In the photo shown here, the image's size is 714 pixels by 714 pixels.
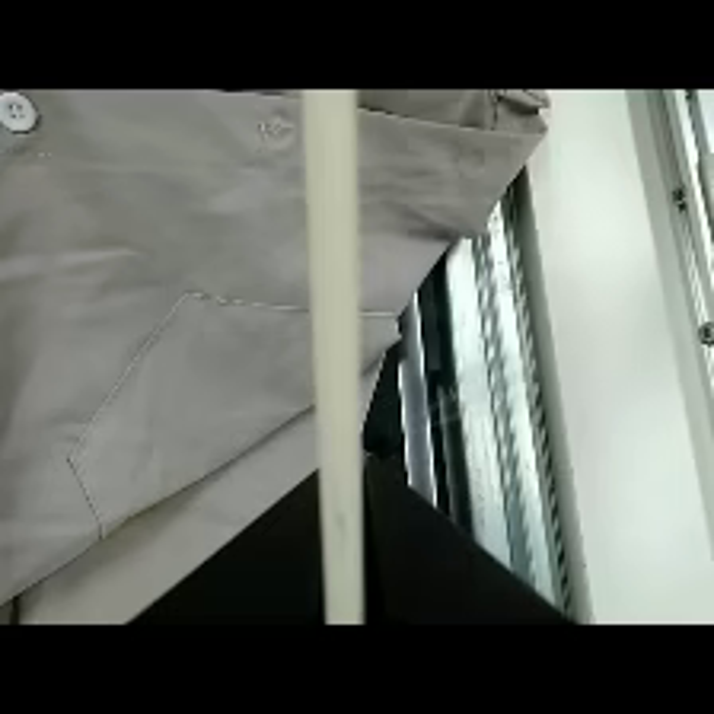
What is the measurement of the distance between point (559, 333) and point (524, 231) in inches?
1.97

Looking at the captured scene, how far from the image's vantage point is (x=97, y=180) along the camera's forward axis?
299mm

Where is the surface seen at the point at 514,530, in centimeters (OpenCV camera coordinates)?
(7.4, 6.6, 31.1)

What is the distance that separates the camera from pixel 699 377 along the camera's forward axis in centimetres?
34.3

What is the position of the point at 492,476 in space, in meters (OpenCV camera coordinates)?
(0.066, 0.044, 0.316)

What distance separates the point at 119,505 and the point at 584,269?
223 mm

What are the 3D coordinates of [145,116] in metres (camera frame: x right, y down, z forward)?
(-0.076, -0.102, 0.309)

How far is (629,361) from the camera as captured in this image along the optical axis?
0.338m

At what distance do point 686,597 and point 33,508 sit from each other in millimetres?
260

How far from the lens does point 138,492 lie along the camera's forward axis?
27.7 cm

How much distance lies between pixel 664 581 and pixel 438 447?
109mm

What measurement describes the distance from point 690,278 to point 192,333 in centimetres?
22.6

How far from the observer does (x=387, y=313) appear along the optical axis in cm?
32.0

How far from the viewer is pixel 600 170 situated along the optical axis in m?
0.359

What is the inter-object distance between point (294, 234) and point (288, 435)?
0.081 m

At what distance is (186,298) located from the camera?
29.9 centimetres

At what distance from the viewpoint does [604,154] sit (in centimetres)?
36.2

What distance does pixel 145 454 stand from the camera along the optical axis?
281 millimetres
